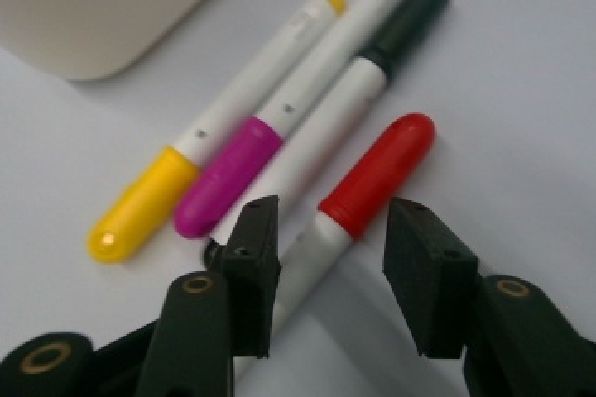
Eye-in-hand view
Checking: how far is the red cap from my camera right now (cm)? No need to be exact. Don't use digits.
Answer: Eleven centimetres
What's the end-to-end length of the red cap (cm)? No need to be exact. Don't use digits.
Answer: Five centimetres
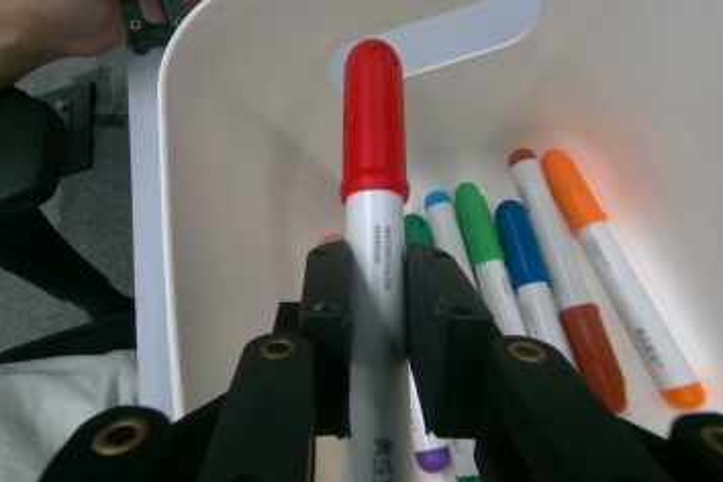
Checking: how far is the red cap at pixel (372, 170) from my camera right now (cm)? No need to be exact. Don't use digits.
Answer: Ten centimetres
